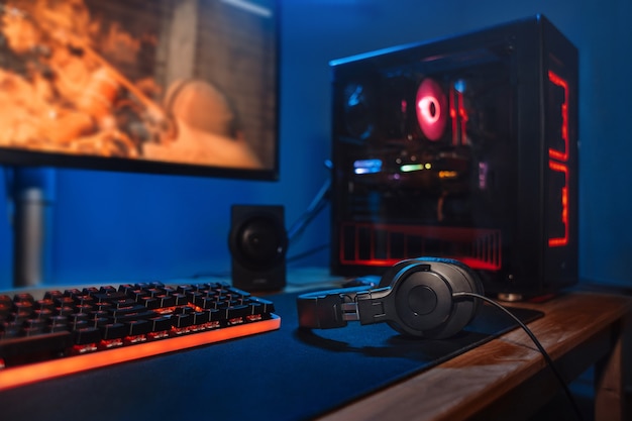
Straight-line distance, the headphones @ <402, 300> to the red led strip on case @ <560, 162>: 46.8 centimetres.
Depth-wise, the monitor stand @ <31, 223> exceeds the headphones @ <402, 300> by 32.8 centimetres.
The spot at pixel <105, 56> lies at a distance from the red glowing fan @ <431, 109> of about 54.3 centimetres.
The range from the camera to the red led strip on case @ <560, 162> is 106.2 centimetres.
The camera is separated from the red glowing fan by 103.3 centimetres.
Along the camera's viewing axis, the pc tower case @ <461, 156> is 106.2 centimetres out.
